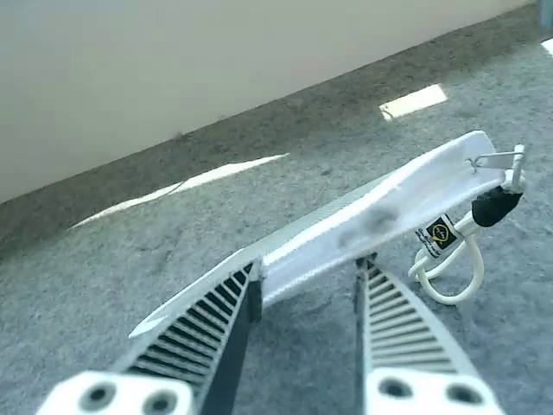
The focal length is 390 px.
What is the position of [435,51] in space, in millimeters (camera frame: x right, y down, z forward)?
(221, -217, 549)

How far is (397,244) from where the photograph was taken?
327mm

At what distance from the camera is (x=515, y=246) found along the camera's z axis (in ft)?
0.978

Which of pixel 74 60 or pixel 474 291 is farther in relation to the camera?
pixel 74 60

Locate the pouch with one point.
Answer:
(389, 212)

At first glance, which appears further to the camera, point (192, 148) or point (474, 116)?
point (192, 148)

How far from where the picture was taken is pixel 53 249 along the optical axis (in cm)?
44.0

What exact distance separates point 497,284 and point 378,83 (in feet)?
1.081

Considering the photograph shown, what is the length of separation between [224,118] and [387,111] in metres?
0.218

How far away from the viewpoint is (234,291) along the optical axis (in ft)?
0.390

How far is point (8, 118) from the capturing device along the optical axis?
458 mm

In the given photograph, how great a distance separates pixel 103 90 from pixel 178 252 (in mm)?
229

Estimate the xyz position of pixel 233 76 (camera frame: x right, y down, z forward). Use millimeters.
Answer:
(-56, -169, 508)

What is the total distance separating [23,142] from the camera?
48.2 centimetres

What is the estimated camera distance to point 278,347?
28.9cm

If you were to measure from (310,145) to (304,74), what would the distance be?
133mm

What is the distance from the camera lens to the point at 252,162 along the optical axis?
1.528 feet
